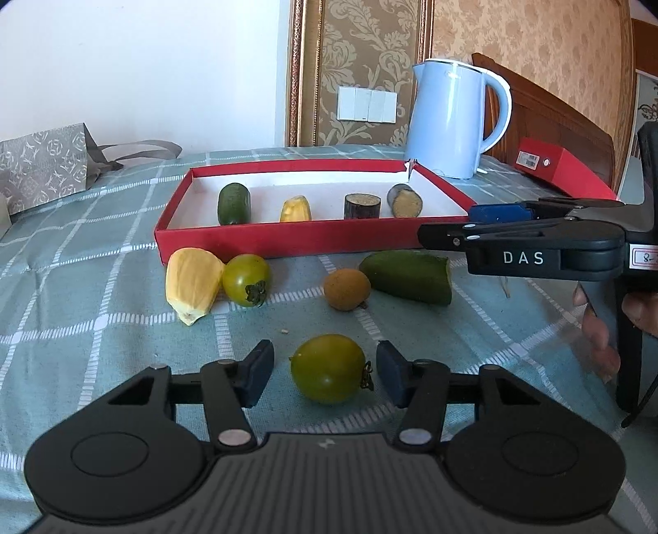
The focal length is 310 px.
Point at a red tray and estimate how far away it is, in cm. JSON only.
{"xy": [327, 193], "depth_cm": 37.7}
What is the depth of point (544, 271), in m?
0.120
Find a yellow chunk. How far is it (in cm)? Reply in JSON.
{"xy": [193, 282], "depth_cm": 17.5}
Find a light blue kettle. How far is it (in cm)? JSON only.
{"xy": [446, 127], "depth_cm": 49.7}
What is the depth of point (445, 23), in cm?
67.4
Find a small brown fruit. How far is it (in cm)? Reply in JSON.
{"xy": [346, 288], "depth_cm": 19.7}
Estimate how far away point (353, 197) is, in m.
0.283
